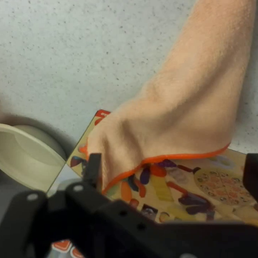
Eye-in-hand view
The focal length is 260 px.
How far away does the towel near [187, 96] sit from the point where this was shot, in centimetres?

It's about 18.7 centimeters away.

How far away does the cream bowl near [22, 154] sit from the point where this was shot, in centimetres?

It's about 42.4 centimeters away.

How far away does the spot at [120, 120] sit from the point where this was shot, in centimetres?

It's about 20.5 centimeters away.

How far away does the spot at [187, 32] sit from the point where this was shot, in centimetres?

It's about 17.9 centimeters away.

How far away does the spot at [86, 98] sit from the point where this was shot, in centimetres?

It's about 29.1 centimeters away.

